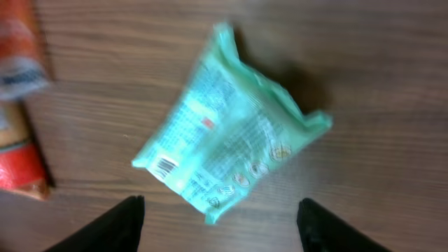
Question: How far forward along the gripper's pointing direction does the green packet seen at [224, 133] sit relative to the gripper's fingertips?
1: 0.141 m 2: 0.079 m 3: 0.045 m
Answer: 3: 0.045 m

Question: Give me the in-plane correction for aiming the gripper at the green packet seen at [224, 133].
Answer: right by 0.001 m; up by 0.013 m

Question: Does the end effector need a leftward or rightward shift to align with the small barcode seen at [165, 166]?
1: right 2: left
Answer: 2: left

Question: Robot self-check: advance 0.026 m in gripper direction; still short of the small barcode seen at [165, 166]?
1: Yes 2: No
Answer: 1: Yes

